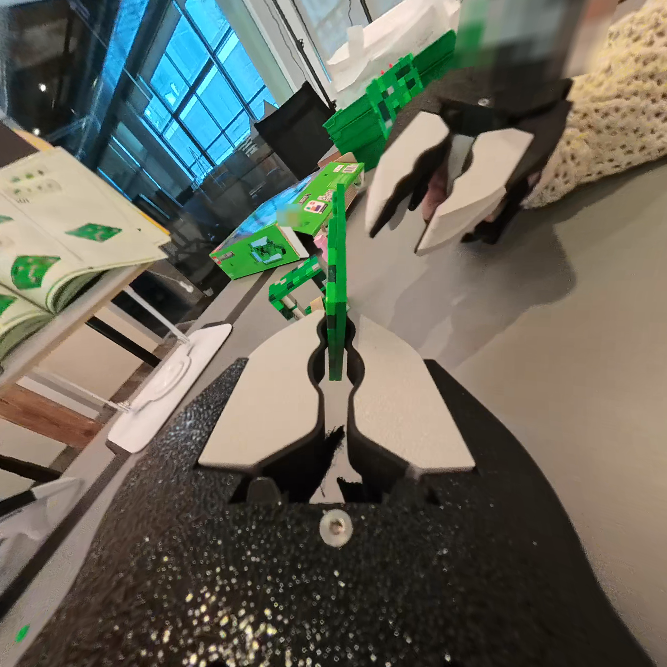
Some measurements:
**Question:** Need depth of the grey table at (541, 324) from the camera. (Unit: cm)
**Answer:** about 18.0 cm

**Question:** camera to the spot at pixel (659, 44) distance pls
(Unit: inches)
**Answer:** about 7.1 in

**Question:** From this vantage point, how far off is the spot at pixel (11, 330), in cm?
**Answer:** about 29.2 cm

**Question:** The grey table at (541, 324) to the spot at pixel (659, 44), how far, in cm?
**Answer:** about 19.4 cm

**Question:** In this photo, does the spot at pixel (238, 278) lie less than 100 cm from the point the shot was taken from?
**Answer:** yes

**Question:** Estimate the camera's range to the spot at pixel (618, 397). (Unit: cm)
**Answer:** about 13.5 cm

